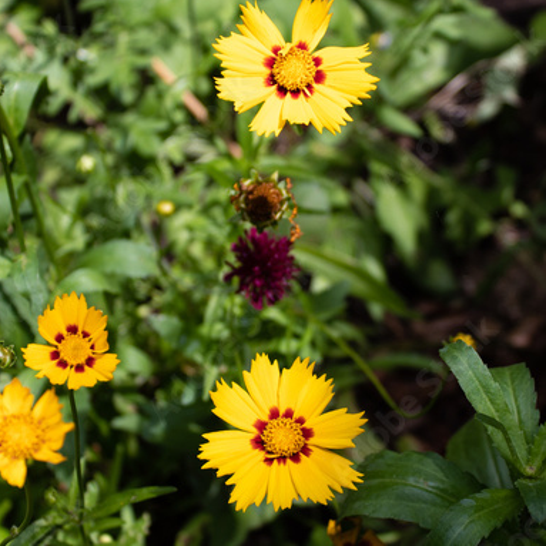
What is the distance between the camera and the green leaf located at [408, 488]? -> Depth: 27.8 centimetres.
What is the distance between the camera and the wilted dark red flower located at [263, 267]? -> Depth: 30.2 centimetres.
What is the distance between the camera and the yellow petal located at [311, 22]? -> Depth: 29.1 centimetres.
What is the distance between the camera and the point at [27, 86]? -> Depth: 31.5 centimetres.
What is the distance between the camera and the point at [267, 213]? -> Depth: 30.0 centimetres.
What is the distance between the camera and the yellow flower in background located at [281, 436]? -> Depth: 26.8 centimetres.
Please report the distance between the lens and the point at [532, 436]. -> That's 28.1 centimetres.
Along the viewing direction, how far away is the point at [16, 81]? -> I'd estimate 31.5 centimetres.
